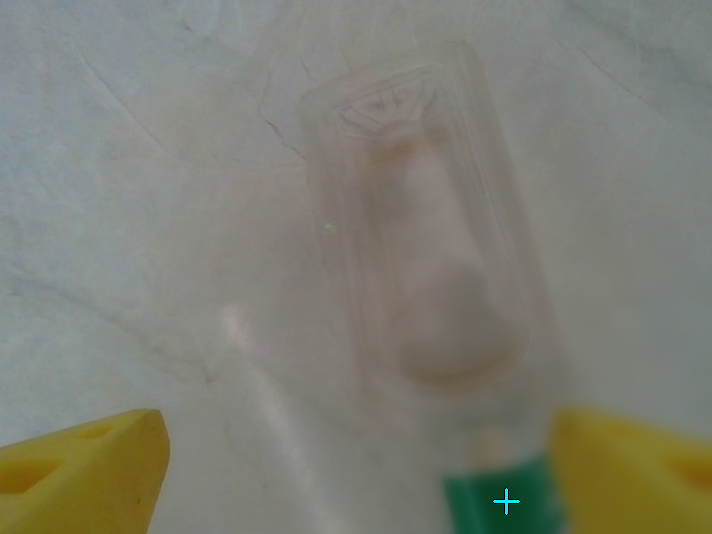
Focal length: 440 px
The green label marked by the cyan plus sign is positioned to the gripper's right.
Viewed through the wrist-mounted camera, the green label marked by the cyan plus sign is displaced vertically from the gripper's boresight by 1 in down.
